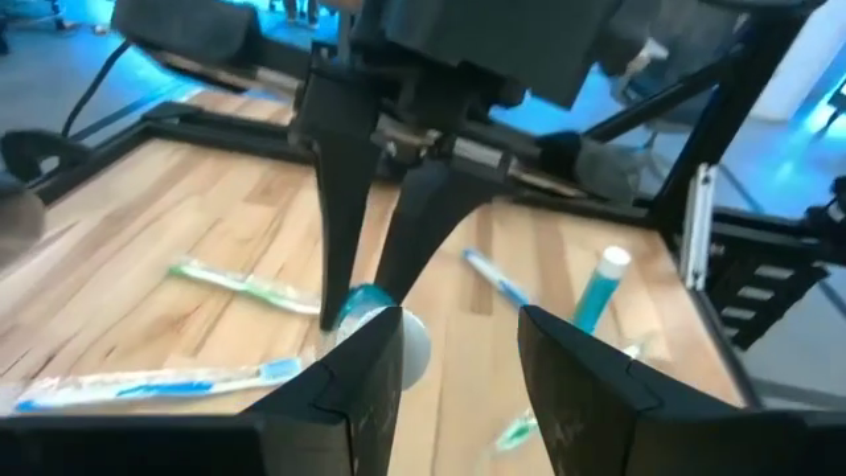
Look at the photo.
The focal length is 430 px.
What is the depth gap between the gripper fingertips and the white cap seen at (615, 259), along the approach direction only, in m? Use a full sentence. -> Along the gripper's pointing direction, the white cap seen at (615, 259) lies ahead of the fingertips by 0.251 m.
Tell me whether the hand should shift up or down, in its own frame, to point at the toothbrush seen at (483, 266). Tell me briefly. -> Shift down.
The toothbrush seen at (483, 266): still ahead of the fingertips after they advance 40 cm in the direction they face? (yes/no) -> No
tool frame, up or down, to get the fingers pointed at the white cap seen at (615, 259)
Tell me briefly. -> Move down.
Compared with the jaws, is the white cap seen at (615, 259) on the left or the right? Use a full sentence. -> Relative to my fingers, the white cap seen at (615, 259) is on my right.
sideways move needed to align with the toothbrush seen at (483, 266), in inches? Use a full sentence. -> The lateral offset of the toothbrush seen at (483, 266) from the gripper fingertips is 2.0 in right.
